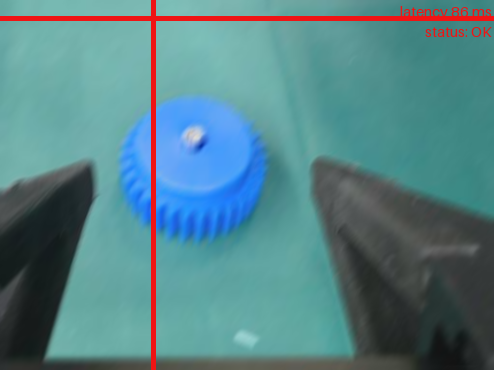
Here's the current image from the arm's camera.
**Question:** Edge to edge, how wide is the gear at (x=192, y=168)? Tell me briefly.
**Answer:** Maybe 9.1 centimetres.

